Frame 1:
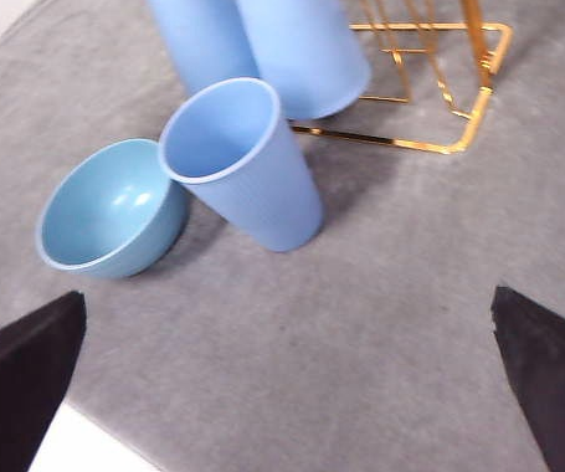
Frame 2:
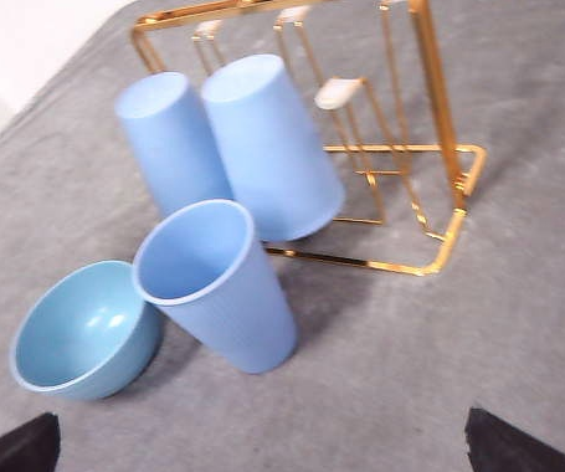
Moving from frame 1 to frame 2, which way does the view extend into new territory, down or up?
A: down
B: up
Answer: B
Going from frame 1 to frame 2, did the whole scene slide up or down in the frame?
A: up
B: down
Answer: B
